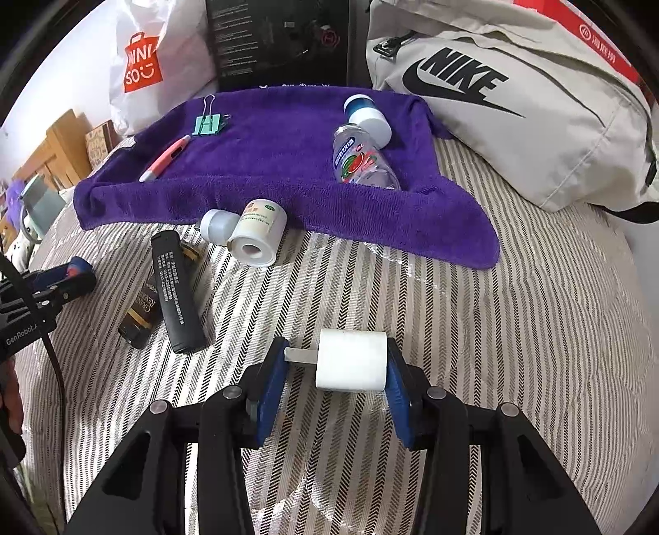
### Point to the white plug.
(350, 366)

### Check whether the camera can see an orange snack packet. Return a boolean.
false

